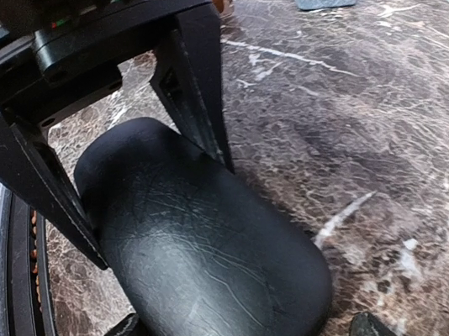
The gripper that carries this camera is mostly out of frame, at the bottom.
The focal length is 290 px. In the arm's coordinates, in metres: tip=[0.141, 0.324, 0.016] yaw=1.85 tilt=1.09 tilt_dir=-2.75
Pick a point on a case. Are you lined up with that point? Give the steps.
Case: at (206, 260)
Going straight down, the gripper lands at: (248, 330)
Error right in the picture ~ -0.007 m
Error up in the picture ~ 0.016 m
Picture right, in the arm's axes = (cos(yaw), sin(yaw)) = (cos(1.85), sin(1.85)) = (-0.276, 0.961)
Picture up, in the arm's axes = (-sin(yaw), cos(yaw)) = (-0.961, -0.276)
Move = error right * picture right + error up * picture up = -0.007 * (-0.276, 0.961) + 0.016 * (-0.961, -0.276) = (-0.013, -0.011) m
Target = tip + move = (0.141, 0.324) + (-0.013, -0.011) = (0.128, 0.313) m
Distance to move = sqrt((-0.013)**2 + (-0.011)**2) = 0.017 m
Lined up (within 0.02 m)? 0.017 < 0.02, so yes
